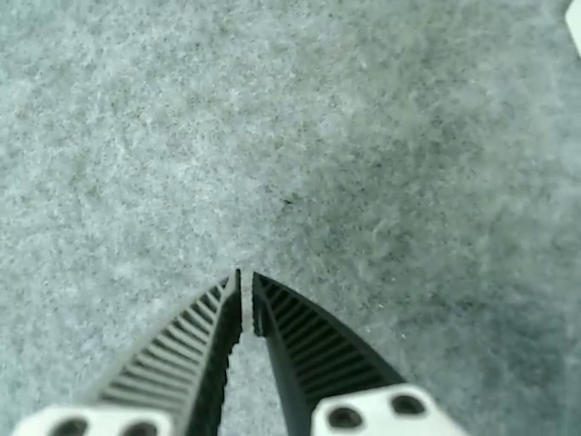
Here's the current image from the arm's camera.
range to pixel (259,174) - 15.2 centimeters
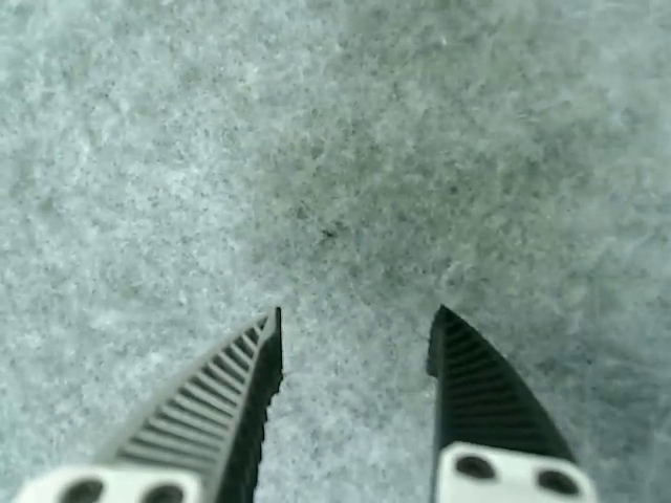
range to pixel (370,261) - 12.7 centimeters
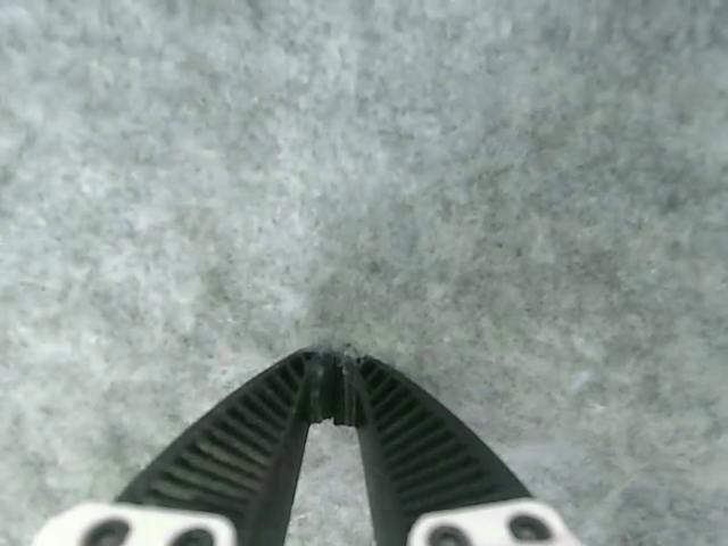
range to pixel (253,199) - 13.1 centimeters
